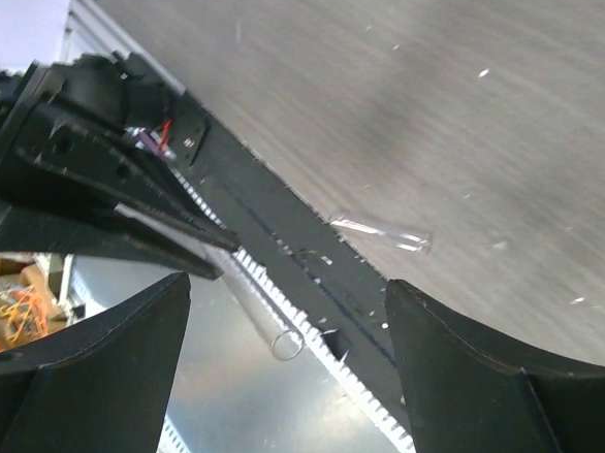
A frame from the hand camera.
In the real scene, the spot at (x=209, y=452) and the spot at (x=445, y=21) are separated by 63.1 cm, point to point.
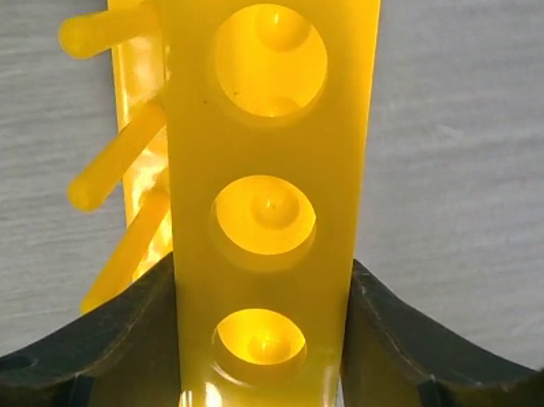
In the real scene, the spot at (x=322, y=123) and the spot at (x=57, y=56) are separated by 12.1 cm, point to point.
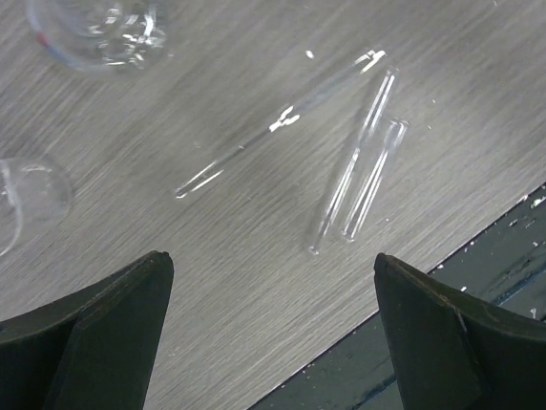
In the real scene, the spot at (x=310, y=255) and the spot at (x=509, y=128) are separated by 17.8 cm, point to point.
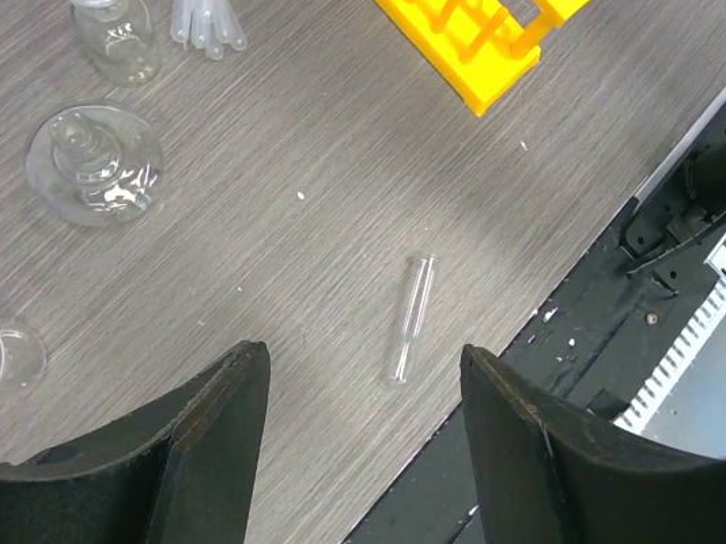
In the real scene, the spot at (x=129, y=321) and the spot at (x=310, y=418) are separated by 13.8 cm, point to point.
